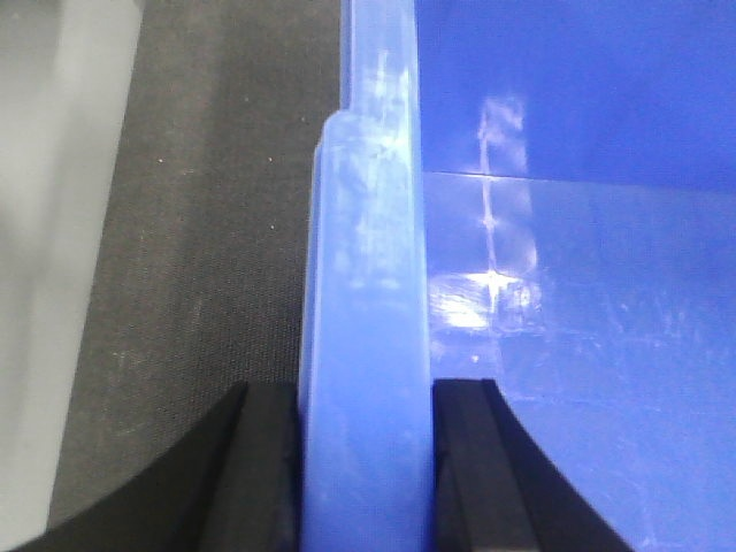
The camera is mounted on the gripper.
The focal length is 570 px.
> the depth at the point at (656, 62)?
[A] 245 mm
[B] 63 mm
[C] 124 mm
[A]
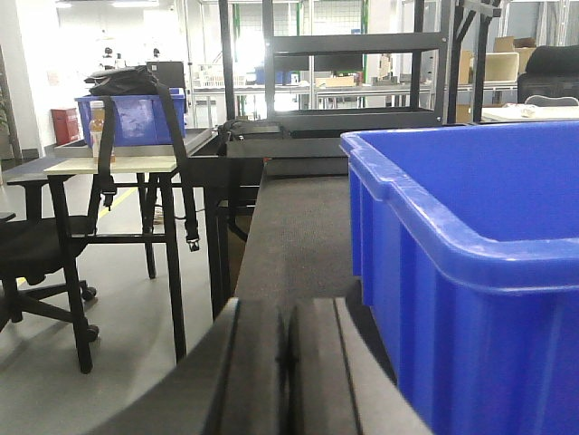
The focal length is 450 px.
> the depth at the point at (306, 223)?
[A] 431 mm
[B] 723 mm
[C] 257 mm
[B]
